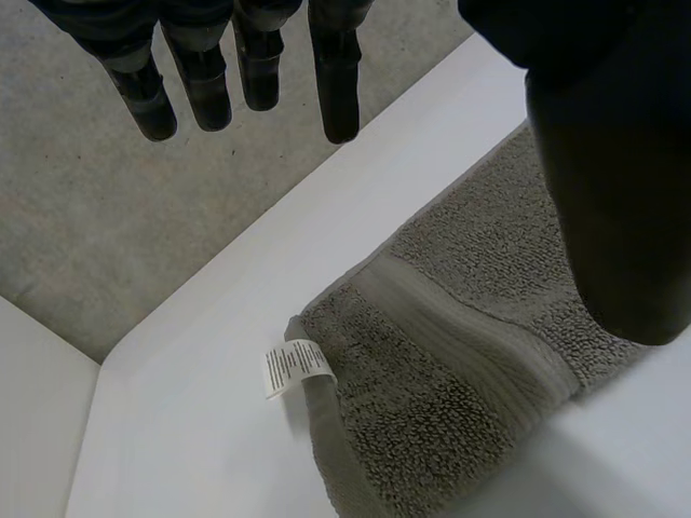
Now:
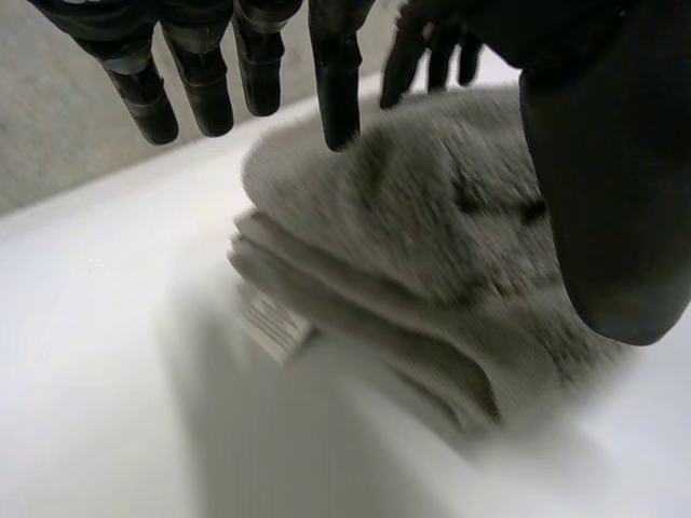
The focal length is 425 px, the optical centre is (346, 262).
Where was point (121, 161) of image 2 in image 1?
[321, 153]
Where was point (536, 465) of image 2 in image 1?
out of view
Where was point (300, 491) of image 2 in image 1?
out of view
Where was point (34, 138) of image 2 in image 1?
[255, 154]
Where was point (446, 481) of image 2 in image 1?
out of view
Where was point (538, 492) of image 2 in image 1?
out of view
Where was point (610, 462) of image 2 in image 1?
out of view
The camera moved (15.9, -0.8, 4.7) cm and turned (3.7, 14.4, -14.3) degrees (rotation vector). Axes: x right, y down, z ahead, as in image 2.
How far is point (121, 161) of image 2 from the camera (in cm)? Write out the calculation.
In image 1: (321, 153)
Lens distortion: small
With the camera's turn undone = (321, 153) rotated by (-3.7, -14.4, 14.3) degrees = (238, 162)
Shift in x = 238 - 121 = 117 px
Pixels from centre = 238 - 346 = -108 px
Depth = (focal length · move right - pixels from centre · move ahead) / shift = (425 · 15.9 - (-108) · 4.7) / 117 = (6757.5 - (-507.6)) / 117 = 7265.1 / 117 = 62.1 cm
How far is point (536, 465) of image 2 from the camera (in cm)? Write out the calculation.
In image 1: out of view, so can't triangulate
Estimated depth ≈ 22.5 cm
